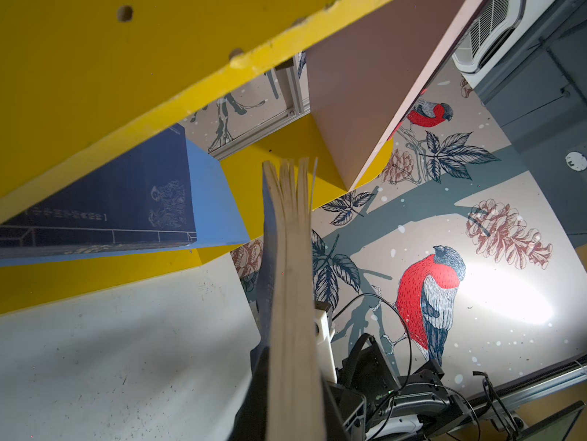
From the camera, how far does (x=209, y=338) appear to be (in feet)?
1.709

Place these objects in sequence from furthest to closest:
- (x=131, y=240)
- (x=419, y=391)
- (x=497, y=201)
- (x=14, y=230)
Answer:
(x=497, y=201) → (x=419, y=391) → (x=131, y=240) → (x=14, y=230)

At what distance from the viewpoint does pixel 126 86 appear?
0.274ft

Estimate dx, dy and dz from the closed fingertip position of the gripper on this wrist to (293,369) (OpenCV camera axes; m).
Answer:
(0.004, -0.008, -0.022)

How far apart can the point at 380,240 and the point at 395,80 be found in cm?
67.0

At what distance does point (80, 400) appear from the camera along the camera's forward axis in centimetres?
26.0

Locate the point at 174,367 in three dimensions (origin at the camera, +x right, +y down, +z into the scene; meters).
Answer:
(-0.194, 0.222, 0.400)

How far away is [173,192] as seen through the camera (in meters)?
0.254

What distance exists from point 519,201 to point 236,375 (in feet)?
2.952

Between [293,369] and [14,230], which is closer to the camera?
[293,369]

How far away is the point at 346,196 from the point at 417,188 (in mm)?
220

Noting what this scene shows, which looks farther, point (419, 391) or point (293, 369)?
point (419, 391)

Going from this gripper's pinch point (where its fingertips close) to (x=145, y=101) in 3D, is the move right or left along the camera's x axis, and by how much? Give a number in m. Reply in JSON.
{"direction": "left", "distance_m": 0.047}

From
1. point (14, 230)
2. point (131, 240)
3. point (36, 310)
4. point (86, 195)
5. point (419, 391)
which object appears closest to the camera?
point (14, 230)

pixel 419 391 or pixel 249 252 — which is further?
pixel 249 252

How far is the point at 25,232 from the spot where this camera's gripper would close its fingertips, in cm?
13.7

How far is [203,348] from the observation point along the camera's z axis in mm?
488

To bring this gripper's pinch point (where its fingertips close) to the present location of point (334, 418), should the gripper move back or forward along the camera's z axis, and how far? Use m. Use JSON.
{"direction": "back", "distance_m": 0.032}

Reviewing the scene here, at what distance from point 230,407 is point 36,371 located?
359 millimetres

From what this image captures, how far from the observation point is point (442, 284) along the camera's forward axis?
775 millimetres

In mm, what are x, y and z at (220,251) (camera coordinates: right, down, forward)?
(-177, 68, 593)

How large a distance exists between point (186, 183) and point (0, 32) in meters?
0.195

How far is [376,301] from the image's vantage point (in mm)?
800

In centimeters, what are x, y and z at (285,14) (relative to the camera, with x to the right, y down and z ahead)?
(-0.3, -6.1, 7.8)

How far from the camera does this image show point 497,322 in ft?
2.474

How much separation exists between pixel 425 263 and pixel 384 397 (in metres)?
0.544

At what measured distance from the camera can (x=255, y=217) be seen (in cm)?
59.0
